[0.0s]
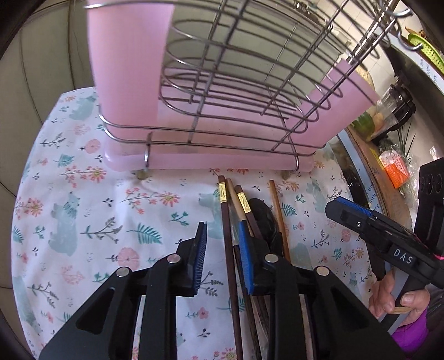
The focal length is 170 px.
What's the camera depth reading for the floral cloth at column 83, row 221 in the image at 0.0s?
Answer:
120mm
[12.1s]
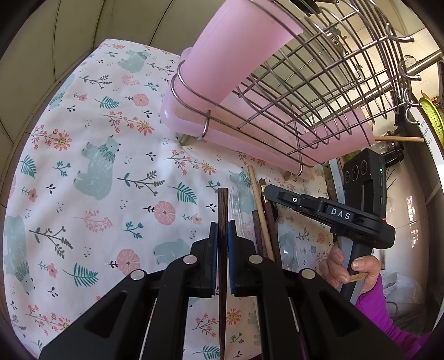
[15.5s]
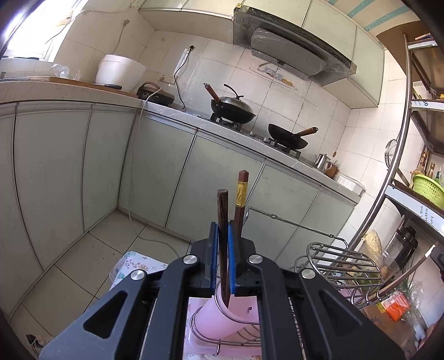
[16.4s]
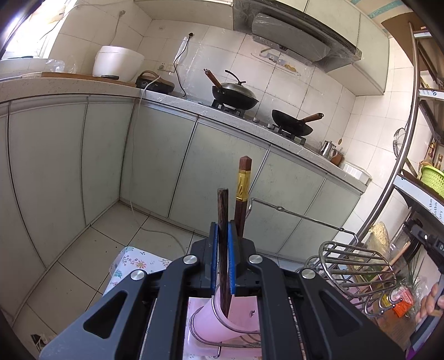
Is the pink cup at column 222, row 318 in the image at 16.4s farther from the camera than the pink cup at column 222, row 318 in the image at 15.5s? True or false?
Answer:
false
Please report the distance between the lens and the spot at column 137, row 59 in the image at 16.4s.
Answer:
732mm
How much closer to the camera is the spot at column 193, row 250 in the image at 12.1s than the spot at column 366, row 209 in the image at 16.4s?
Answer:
726mm
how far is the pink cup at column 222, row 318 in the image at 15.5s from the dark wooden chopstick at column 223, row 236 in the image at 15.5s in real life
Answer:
105mm
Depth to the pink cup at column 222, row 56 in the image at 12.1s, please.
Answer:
102mm
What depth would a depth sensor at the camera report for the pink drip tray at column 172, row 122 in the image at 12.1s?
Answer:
158mm
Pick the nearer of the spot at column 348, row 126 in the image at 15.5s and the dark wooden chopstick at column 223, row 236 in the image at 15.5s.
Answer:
the dark wooden chopstick at column 223, row 236 in the image at 15.5s
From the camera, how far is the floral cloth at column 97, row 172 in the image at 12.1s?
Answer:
124mm
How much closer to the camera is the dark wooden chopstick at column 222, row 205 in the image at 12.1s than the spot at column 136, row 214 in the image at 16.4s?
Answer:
913mm
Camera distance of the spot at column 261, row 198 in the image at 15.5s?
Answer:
949mm
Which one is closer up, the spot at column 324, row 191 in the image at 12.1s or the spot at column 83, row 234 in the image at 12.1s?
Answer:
the spot at column 83, row 234 in the image at 12.1s
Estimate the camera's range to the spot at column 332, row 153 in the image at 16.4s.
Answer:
1096mm
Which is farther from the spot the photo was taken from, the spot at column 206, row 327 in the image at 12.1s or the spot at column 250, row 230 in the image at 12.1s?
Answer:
the spot at column 250, row 230 in the image at 12.1s
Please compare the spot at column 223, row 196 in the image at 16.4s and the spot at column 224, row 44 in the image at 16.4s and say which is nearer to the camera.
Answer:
the spot at column 223, row 196 in the image at 16.4s
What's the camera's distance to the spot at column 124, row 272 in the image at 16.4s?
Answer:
240mm
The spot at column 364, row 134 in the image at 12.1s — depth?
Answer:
155mm
